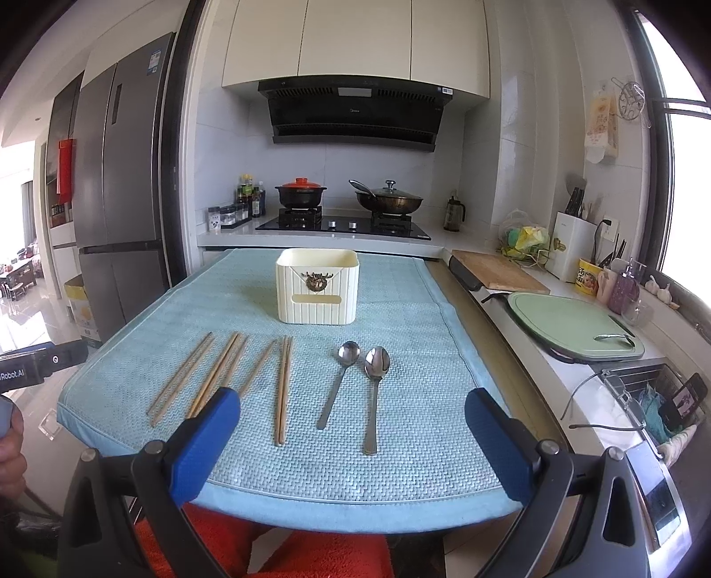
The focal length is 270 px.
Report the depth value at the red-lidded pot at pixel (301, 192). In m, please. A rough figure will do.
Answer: 1.16 m
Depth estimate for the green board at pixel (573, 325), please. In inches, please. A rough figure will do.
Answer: 18 in
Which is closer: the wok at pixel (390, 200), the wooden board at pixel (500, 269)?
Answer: the wooden board
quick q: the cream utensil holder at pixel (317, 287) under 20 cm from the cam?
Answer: no
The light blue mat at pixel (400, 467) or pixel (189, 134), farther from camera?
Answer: pixel (189, 134)
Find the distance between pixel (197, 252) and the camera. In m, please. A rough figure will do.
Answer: 1.04 m
